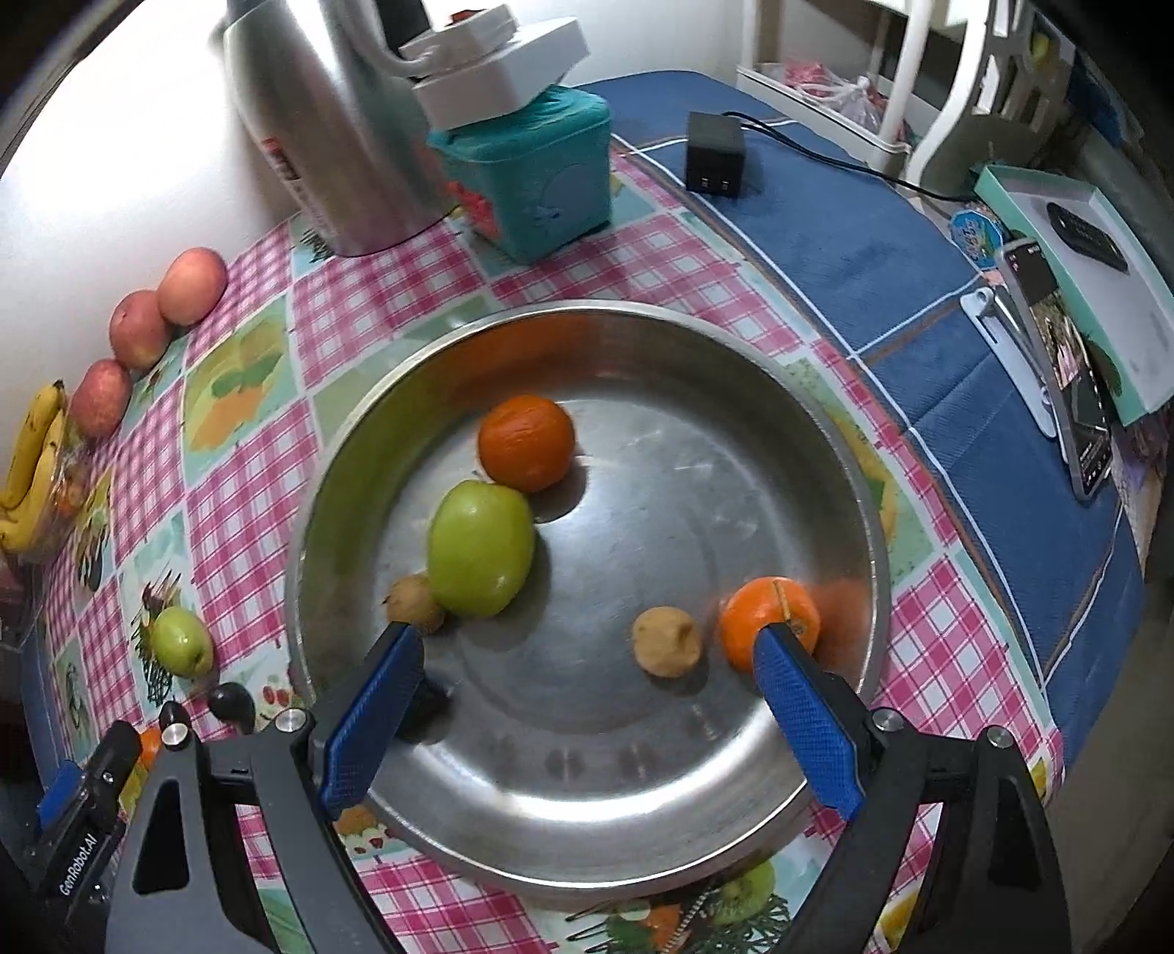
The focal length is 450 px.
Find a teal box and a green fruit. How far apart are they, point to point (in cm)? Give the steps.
Teal box: at (527, 173), depth: about 17.1 cm
Green fruit: at (483, 525), depth: about 15.0 cm
Difference across the image: about 16.5 cm
Depth difference = 17.1 - 15.0 = 2.1 cm
Distance = sqrt(difference across the image^2 + depth difference^2) = sqrt(16.5^2 + 2.1^2) = 16.6 cm
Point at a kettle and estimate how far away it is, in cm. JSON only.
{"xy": [352, 200], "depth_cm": 21.4}
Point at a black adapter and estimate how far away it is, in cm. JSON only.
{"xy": [715, 150], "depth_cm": 20.7}
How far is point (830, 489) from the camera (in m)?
0.156
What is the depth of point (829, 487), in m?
0.156
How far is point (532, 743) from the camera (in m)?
0.163
